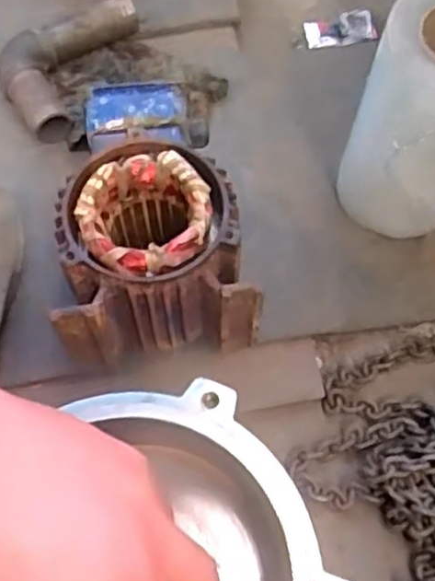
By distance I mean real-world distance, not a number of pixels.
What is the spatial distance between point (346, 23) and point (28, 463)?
2.698ft

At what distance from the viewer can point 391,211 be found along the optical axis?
2.516 feet

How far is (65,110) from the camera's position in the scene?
0.827 meters

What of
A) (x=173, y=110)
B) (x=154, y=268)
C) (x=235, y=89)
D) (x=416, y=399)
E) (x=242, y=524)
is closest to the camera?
(x=242, y=524)

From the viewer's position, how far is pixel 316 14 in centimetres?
95.7

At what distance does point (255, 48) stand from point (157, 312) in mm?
448

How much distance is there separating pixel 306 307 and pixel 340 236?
9.2cm

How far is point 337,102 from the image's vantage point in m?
0.872

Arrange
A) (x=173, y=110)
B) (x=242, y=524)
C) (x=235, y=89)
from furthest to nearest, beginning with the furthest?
(x=235, y=89) → (x=173, y=110) → (x=242, y=524)

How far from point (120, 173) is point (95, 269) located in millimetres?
93

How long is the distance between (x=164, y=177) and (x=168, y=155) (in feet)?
0.065

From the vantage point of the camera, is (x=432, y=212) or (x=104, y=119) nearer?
(x=104, y=119)

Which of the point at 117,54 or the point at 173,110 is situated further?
the point at 117,54

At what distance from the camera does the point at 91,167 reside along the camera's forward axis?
24.69 inches

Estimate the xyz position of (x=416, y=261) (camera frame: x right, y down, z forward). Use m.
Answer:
(0.227, -0.034, 0.812)

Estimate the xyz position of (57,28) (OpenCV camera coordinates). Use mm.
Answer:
(-194, -319, 866)

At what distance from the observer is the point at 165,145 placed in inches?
25.14

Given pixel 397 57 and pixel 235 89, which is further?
pixel 235 89

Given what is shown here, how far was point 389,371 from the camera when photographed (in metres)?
0.756

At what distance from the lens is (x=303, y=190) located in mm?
804

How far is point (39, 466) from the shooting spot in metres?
0.249

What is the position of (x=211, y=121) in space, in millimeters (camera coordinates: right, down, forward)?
(-7, -207, 872)

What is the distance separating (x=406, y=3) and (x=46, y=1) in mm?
519
